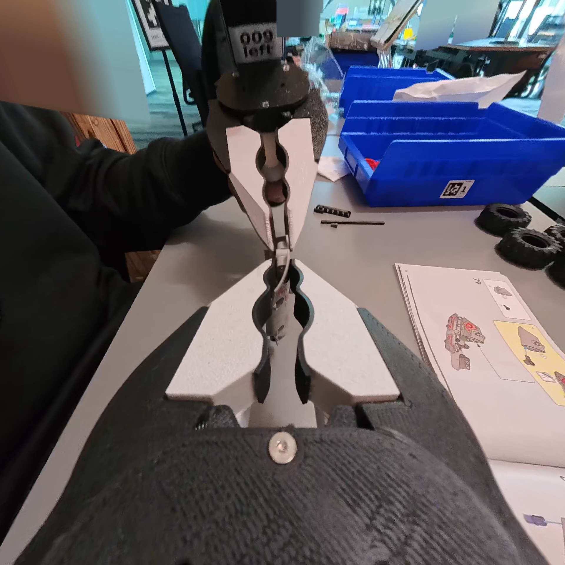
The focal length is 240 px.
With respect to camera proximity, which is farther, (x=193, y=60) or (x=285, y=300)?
(x=193, y=60)

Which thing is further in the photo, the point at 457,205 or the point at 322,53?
the point at 322,53

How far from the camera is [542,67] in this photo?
2.30m

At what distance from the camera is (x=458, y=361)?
0.677 feet

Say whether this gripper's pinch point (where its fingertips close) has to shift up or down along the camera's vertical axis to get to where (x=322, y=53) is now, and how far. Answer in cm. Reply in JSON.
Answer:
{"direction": "up", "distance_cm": 63.7}

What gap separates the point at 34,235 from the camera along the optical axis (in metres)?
0.21

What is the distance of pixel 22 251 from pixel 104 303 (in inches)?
3.08

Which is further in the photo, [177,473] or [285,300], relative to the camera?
[285,300]

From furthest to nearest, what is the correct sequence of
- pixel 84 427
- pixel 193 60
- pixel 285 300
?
pixel 193 60
pixel 84 427
pixel 285 300

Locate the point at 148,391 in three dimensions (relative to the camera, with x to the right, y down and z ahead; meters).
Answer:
(-0.036, 0.029, 0.064)

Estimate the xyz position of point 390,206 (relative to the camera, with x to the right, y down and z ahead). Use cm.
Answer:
(17.6, -12.4, 38.9)

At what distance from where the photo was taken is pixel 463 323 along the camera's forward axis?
23.8 centimetres

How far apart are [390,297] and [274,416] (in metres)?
0.17

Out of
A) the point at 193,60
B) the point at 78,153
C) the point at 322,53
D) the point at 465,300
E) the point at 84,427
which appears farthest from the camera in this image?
the point at 193,60

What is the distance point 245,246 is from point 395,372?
273 millimetres

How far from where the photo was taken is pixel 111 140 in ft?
2.17

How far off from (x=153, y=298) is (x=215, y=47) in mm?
1227

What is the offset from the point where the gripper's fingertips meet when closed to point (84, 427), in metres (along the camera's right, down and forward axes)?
(-0.148, 0.122, 0.024)

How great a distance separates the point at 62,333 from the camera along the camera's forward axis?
206mm

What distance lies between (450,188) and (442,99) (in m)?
0.23

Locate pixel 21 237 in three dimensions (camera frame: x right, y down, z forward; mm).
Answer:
(-221, -38, 200)

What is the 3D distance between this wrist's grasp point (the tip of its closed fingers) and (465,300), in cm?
22.8

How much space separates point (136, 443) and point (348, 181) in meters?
0.49

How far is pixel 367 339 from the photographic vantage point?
0.263ft

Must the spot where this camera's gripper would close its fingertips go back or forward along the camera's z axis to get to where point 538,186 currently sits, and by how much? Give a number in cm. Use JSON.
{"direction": "forward", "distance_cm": 22.0}

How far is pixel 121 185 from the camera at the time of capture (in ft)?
0.94

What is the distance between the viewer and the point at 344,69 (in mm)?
1187
